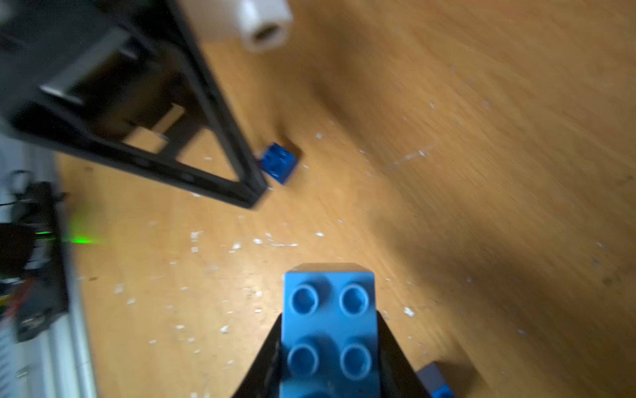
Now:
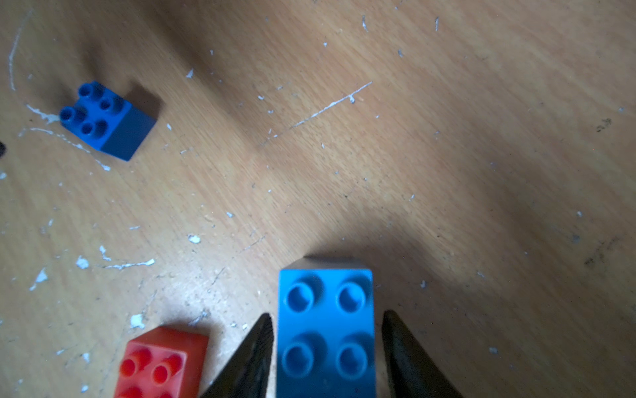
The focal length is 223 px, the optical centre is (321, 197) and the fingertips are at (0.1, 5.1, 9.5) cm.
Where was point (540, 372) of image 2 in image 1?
[559, 353]
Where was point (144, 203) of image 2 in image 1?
[291, 210]
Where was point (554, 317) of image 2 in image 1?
[574, 317]
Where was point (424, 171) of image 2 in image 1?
[473, 205]
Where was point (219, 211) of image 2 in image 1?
[334, 219]
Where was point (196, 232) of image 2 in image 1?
[320, 230]
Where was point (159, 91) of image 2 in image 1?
[301, 146]
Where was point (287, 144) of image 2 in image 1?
[377, 181]
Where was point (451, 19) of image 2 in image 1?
[498, 101]
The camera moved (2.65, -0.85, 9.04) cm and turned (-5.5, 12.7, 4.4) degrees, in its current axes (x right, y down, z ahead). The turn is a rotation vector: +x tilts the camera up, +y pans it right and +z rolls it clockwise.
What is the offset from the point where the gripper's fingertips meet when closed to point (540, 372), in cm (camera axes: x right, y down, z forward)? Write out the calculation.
In image 1: (559, 353)
Lens distortion: small
Without the rotation = (559, 353) rotated by (5.5, -12.7, -4.4) degrees = (472, 287)
Disparity in y = 287 − 372 = -85 px
Pixels from centre = 287 − 197 = 90 px
Depth = (focal length × move down − pixels from centre × move ahead) ÷ disparity = (223 × (-0.85) − 90 × 9.04) ÷ (-85) = (-189.55 − 813.6) ÷ (-85) = -1003.15 ÷ (-85) = 11.8 cm
Right of the camera ≈ 11.6 cm
Down from the camera ≈ 8.7 cm
From the fingertips = (right, down, depth) − fingertips = (11.6, 8.7, 11.8) − (0.1, 5.1, 9.5) = (11.5, 3.6, 2.3) cm
Between the fingers? no
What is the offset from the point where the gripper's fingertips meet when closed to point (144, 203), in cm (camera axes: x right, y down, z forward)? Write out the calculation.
In image 1: (291, 210)
Lens distortion: small
Without the rotation = (291, 210) rotated by (5.5, -12.7, -4.4) degrees = (239, 193)
Disparity in x = 239 − 144 = 95 px
Pixels from centre = 239 − 321 = -82 px
Depth = (focal length × move right − pixels from centre × move ahead) ÷ disparity = (223 × 2.65 − (-82) × 9.04) ÷ 95 = (590.95 − (-741.28)) ÷ 95 = 1332.23 ÷ 95 = 14.0 cm
Right of the camera = (x − centre x) × depth ÷ focal length = (144 − 321) × 14.0 ÷ 223 = -11.1 cm
Down from the camera = (y − centre y) × depth ÷ focal length = (203 − 197) × 14.0 ÷ 223 = 0.4 cm
From the fingertips = (right, down, depth) − fingertips = (-11.1, 0.4, 14.0) − (0.1, 5.1, 9.5) = (-11.2, -4.7, 4.5) cm
Between the fingers? no
